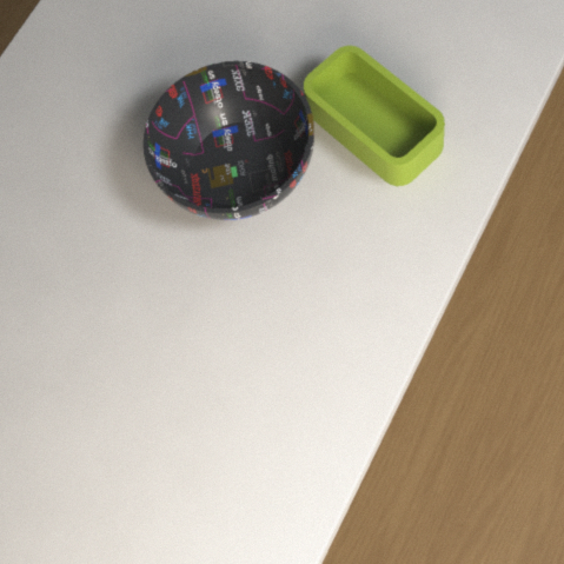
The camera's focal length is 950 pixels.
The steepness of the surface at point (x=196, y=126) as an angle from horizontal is 47 deg.
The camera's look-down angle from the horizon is 68 deg.
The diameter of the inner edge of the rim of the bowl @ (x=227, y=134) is 15 centimetres.
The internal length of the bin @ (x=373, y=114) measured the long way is 12 centimetres.
